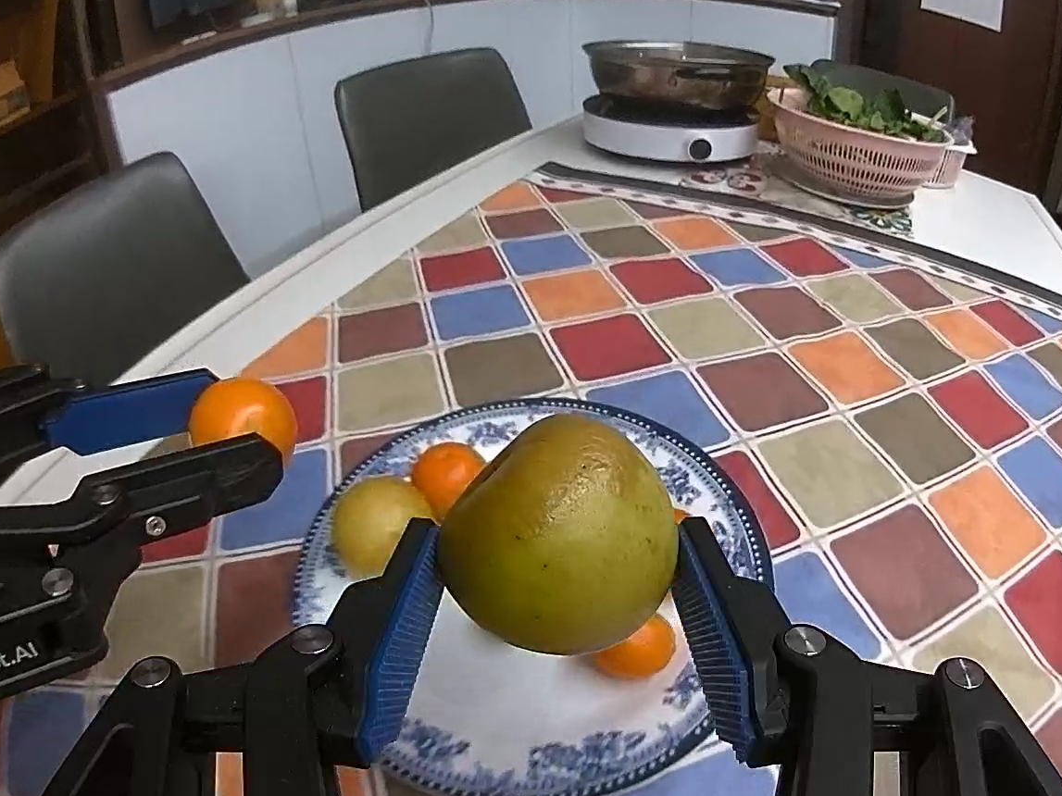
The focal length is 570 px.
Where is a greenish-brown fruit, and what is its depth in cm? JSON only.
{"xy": [563, 545], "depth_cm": 9.8}
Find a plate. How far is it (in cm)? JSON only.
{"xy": [548, 764], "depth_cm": 17.6}
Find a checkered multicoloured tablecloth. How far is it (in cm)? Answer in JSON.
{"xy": [871, 407], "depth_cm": 33.5}
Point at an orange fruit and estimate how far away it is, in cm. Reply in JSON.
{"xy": [244, 417], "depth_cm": 13.6}
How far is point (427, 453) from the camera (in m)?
0.27
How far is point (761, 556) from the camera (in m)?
0.24
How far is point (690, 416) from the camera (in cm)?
33.8
